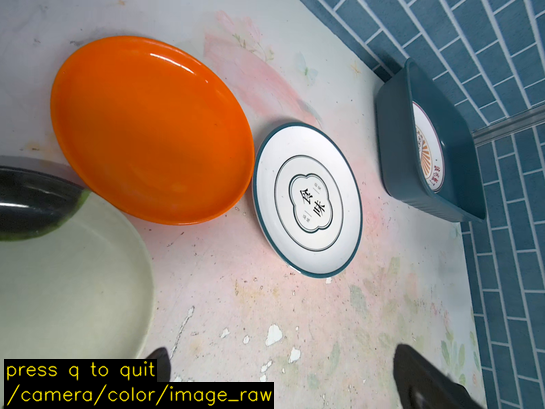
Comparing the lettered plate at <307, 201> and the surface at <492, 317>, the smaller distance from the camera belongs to the lettered plate at <307, 201>.
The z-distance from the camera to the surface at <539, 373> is 47.9 cm.
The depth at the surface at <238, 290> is 21.8 cm.
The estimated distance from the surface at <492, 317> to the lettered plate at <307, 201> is 67.1 cm.
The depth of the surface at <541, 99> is 55.9 cm.
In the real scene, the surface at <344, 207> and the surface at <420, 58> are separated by 38.2 cm, point to point.
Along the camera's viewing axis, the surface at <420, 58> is 48.4 cm out.
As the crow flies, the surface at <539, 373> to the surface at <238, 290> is 75.9 cm.
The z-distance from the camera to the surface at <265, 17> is 33.1 cm.
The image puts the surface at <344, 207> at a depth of 32.7 cm.
